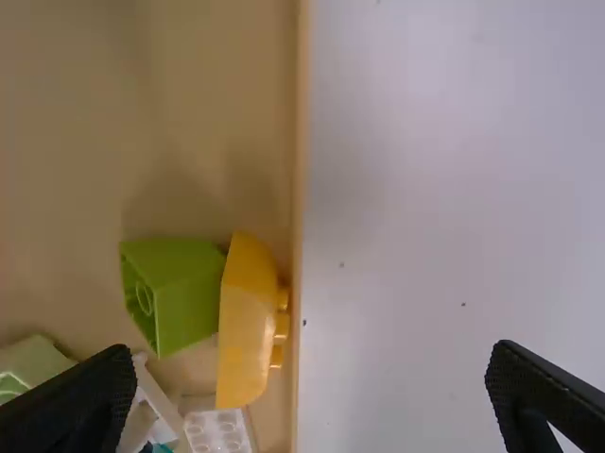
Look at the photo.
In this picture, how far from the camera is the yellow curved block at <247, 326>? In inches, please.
5.0 inches
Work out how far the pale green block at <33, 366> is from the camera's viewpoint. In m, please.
0.147 meters
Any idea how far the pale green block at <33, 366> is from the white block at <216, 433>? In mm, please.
92 millimeters
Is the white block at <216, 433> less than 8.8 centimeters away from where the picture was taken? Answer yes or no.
No
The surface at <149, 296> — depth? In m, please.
0.121 meters
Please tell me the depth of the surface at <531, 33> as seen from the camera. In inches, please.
4.5 inches
